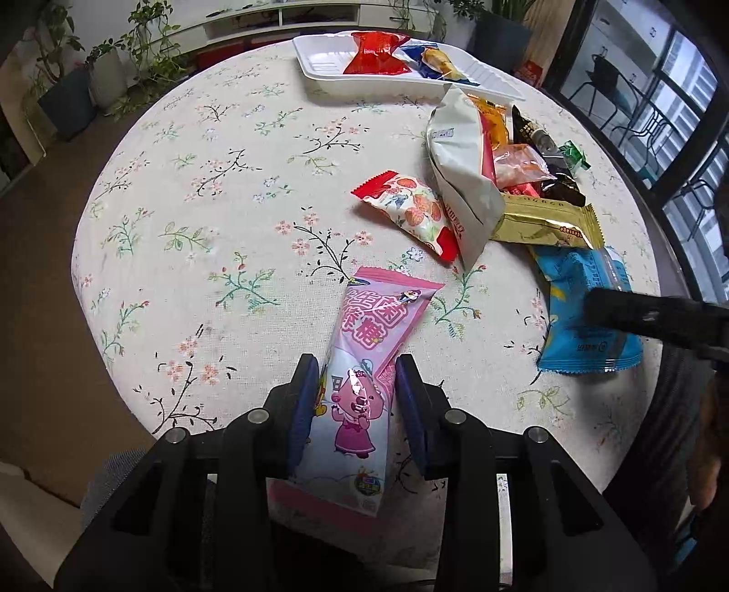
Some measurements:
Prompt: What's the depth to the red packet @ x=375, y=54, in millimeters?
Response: 251 mm

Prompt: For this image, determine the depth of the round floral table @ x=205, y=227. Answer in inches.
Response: 7.1 in

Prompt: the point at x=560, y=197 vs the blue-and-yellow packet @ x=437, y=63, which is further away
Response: The blue-and-yellow packet @ x=437, y=63

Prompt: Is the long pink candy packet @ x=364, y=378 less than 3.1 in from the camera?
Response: Nope

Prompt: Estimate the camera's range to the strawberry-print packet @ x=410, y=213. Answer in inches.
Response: 6.9 in

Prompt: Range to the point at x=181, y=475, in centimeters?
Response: 5.0 cm

